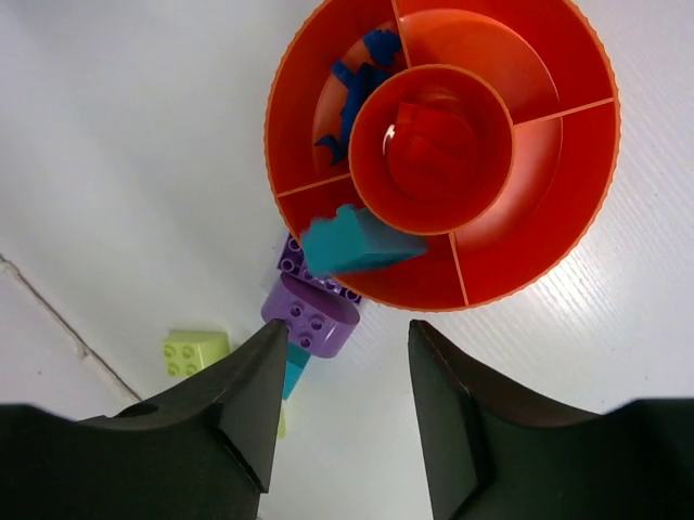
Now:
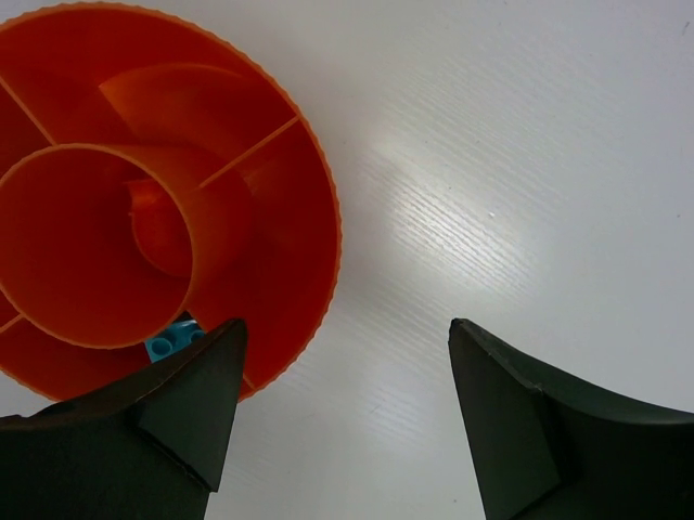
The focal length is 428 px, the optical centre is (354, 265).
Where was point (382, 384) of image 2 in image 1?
[516, 347]
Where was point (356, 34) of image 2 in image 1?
[635, 28]
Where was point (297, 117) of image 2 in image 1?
[612, 99]
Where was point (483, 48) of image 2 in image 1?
out of view
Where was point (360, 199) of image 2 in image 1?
hidden
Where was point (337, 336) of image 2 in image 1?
hidden
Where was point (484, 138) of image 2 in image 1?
out of view
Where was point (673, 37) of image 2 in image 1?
out of view
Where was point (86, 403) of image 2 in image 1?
on the gripper
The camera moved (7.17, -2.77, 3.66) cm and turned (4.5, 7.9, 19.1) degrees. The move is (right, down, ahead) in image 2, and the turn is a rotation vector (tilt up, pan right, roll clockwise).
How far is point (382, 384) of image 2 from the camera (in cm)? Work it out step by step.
In image 1: (516, 347)
Lens distortion: small
With the camera's turn undone = (516, 347) rotated by (-4.5, -7.9, -19.1) degrees = (477, 331)
Shift in x = 477 - 382 = 95 px
Pixels from centre = 477 - 354 = 123 px
Depth = (focal length × move right - pixels from centre × move ahead) / shift = (428 × 7.17 - 123 × 3.66) / 95 = (3068.76 - 450.18) / 95 = 2618.58 / 95 = 27.6 cm
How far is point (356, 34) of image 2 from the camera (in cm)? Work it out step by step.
In image 1: (635, 28)
Lens distortion: small
With the camera's turn undone = (635, 28) rotated by (-4.5, -7.9, -19.1) degrees = (473, 22)
Shift in x = 473 - 356 = 117 px
Pixels from centre = 473 - 354 = 119 px
Depth = (focal length × move right - pixels from centre × move ahead) / shift = (428 × 7.17 - 119 × 3.66) / 117 = (3068.76 - 435.54) / 117 = 2633.22 / 117 = 22.5 cm
